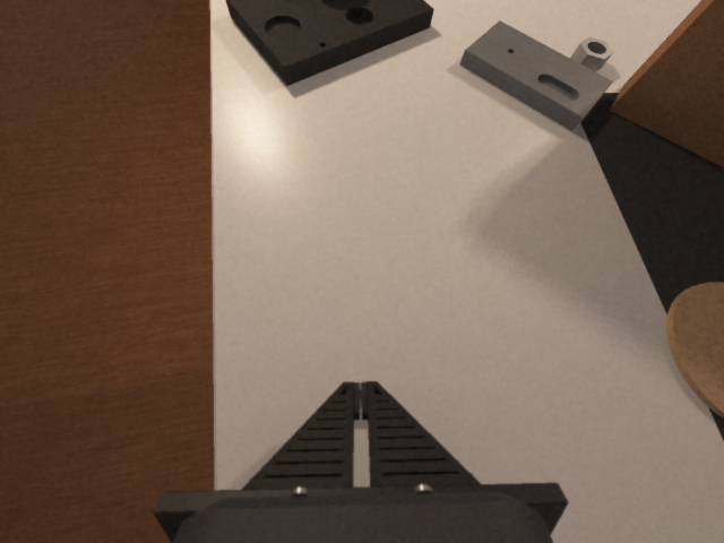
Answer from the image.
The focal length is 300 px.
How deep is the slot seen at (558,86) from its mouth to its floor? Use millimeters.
4 mm.
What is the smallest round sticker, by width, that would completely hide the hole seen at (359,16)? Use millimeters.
25 mm.
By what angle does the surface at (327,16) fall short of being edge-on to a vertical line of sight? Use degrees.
90 deg.
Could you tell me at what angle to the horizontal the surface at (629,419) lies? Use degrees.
0 deg.
